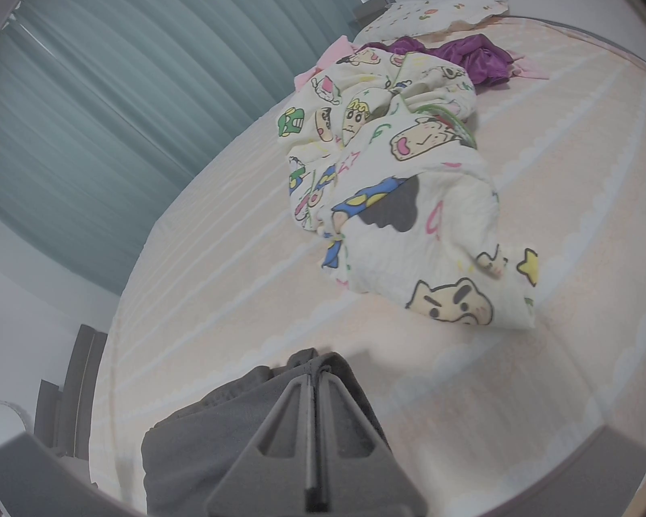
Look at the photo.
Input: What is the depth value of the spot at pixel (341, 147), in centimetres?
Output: 23.1 cm
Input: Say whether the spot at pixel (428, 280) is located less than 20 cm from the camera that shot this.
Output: yes
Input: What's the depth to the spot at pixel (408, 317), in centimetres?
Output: 12.7 cm
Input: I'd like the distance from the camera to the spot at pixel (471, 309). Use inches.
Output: 3.9 in
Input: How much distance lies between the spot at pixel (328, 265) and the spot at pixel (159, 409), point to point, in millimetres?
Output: 305 mm
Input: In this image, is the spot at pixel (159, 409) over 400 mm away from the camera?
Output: no
